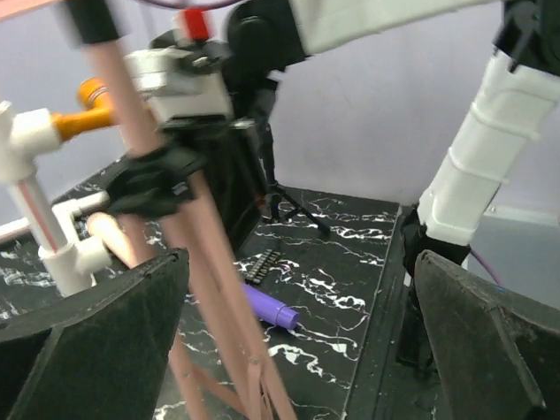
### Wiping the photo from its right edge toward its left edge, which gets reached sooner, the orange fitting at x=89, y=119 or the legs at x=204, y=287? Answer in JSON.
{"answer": "the legs"}

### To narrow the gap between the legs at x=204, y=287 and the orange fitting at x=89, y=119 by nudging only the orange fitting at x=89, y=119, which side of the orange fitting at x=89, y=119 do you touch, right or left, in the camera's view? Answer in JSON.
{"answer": "left"}

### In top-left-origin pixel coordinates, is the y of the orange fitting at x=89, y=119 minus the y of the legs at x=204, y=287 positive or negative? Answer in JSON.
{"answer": "negative"}

